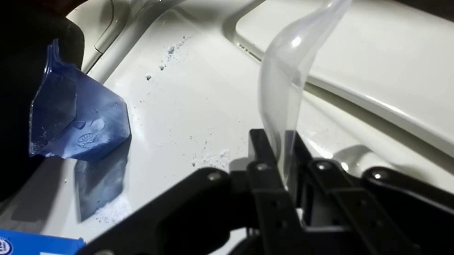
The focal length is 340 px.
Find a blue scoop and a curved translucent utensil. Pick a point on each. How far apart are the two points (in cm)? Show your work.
Blue scoop: at (79, 128), depth ≈ 29.0 cm
Curved translucent utensil: at (280, 101), depth ≈ 17.3 cm
Difference across the image ≈ 14.9 cm
Depth difference = 29.0 − 17.3 = 11.7 cm
Distance = √(difference across the image² + depth difference²) = √(14.9² + 11.7²) = 18.9 cm
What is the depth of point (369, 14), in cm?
29.0
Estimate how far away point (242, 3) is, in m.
0.349
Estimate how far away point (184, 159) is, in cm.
27.4
